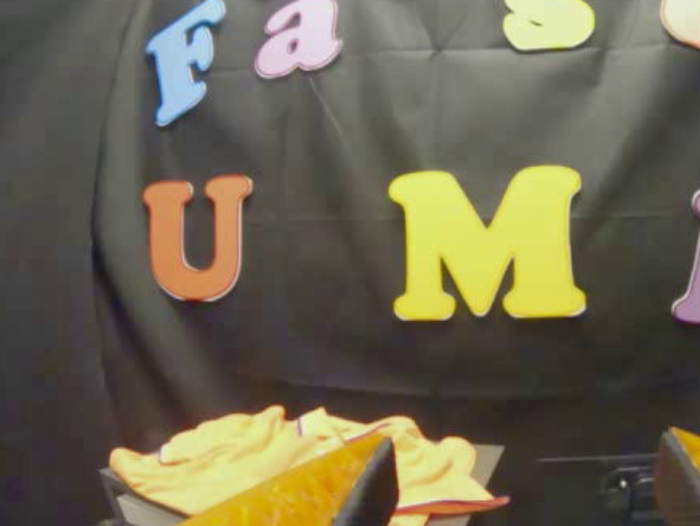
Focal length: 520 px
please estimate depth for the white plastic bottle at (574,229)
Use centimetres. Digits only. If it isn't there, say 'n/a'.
n/a
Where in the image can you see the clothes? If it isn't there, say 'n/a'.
(263,457)
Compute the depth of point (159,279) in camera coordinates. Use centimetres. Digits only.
122.2
